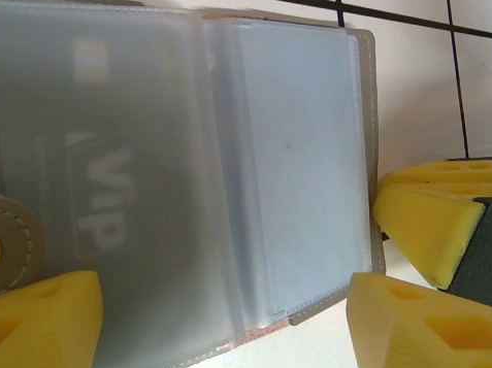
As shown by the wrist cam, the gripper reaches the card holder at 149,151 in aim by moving up.
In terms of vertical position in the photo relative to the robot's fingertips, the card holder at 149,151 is further up.
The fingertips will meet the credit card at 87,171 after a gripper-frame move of 33 mm to the left, 23 mm up and 15 mm forward.
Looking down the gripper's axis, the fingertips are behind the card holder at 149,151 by 26 mm.
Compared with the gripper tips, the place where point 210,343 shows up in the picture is lower.
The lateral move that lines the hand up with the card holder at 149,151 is 20 mm to the left.
